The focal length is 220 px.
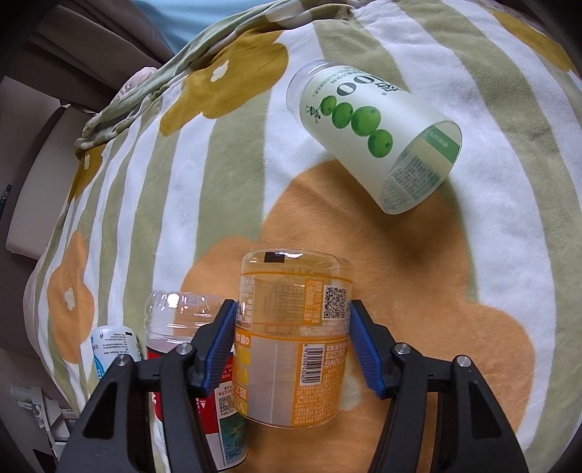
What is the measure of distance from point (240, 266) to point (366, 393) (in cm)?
12.1

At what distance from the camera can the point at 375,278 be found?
0.393 feet

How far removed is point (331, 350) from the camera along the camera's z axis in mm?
89

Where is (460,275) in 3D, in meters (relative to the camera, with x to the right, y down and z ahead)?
(0.091, 0.014, 0.095)

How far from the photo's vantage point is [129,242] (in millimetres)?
251

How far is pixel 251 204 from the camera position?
173 mm

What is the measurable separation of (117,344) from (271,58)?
0.379 meters

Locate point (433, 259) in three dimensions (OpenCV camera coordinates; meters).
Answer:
(0.078, 0.006, 0.105)

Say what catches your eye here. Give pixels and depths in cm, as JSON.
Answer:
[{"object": "orange cup", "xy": [291, 342], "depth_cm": 8.5}, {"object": "bed", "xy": [418, 291], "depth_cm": 10.5}]

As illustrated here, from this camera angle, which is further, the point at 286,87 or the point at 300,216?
the point at 286,87

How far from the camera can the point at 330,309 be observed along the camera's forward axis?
91 mm

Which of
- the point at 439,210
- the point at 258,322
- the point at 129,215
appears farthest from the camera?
the point at 129,215

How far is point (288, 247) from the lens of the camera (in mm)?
151

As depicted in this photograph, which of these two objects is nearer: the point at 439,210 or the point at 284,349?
the point at 284,349

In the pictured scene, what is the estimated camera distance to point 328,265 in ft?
0.306

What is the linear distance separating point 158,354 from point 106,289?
275 mm

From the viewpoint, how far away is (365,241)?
0.419 feet

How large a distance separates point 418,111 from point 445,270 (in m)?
0.082
